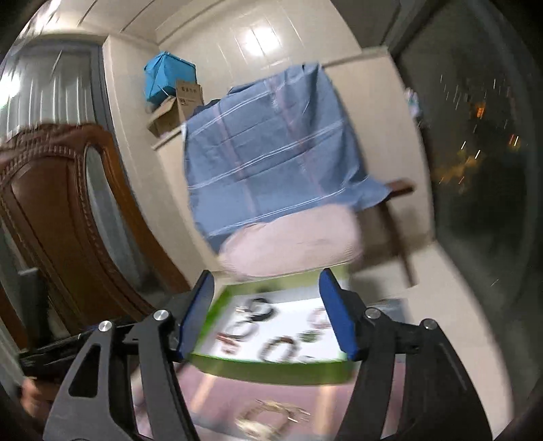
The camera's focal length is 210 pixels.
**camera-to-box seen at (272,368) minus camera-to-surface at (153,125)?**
-1035 millimetres

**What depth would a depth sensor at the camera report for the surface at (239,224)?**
1020 millimetres

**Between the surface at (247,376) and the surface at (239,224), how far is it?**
808 millimetres

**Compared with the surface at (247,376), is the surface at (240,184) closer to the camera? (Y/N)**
N

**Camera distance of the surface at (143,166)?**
1160 millimetres

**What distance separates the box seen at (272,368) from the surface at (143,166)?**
1367 millimetres

